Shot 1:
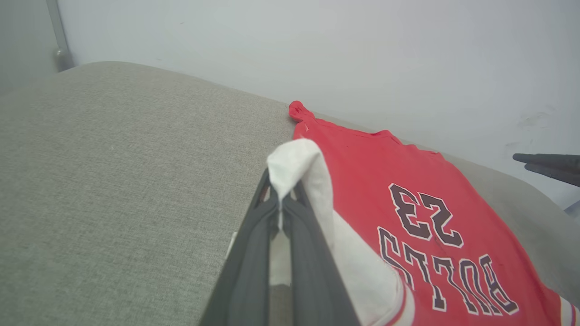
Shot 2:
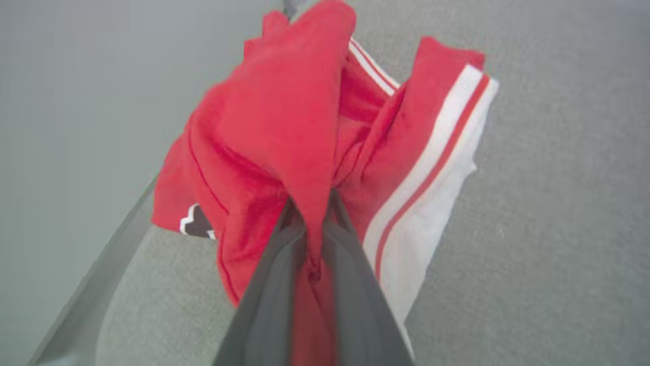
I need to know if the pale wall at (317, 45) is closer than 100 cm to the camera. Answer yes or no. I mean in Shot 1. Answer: yes
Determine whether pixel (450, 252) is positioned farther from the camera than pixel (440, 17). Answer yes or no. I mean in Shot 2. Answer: no
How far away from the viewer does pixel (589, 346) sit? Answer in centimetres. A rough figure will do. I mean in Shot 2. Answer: 12 cm, roughly.
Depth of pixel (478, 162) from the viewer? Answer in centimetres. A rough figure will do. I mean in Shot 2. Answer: Pixel (478, 162) sits about 16 cm away.
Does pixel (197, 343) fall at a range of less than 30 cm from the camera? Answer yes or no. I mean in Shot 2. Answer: yes
